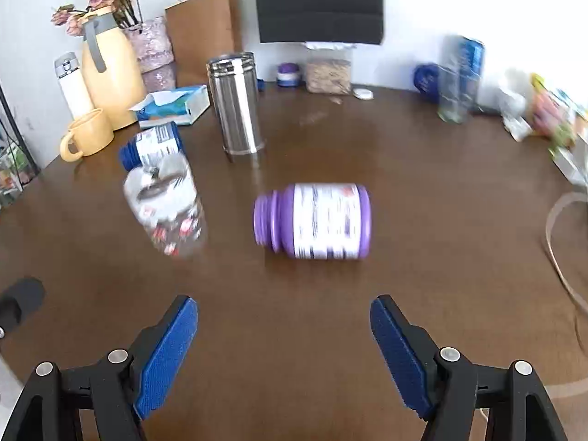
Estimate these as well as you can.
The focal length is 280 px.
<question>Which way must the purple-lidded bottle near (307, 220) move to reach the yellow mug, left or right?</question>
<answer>Left</answer>
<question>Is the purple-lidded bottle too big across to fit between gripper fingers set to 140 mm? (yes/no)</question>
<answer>No</answer>
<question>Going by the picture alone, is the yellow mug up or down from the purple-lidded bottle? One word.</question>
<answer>Up</answer>
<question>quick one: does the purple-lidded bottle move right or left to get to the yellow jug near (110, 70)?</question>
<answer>Left</answer>
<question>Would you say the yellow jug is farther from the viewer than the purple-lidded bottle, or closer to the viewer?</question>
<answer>Farther</answer>
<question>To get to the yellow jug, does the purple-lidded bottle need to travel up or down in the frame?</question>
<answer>Up</answer>
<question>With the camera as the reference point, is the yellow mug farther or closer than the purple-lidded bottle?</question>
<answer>Farther</answer>
